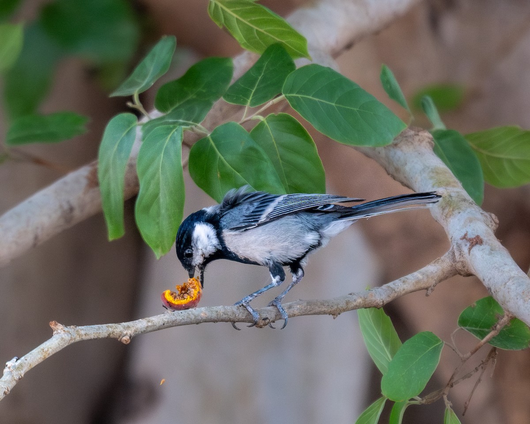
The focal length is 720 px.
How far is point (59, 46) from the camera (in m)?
0.448
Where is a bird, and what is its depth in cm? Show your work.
Location: (275, 232)
Edges: (177, 254), (440, 196)
Apparent size = √((440 - 177)² + (254 - 196)²) = 269 px
True size ≈ 13.1 cm
Depth = focal length · true size / apparent size = 720 · 13.1 / 269 = 35.1 cm
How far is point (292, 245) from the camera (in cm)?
34.8
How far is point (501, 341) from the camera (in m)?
0.321
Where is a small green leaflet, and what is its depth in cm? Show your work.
Location: (160, 187)
Edges: (157, 257), (163, 125)
Apparent size = √((163 - 157)² + (257 - 125)²) = 132 px
True size ≈ 5.9 cm
Depth = focal length · true size / apparent size = 720 · 5.9 / 132 = 32.2 cm
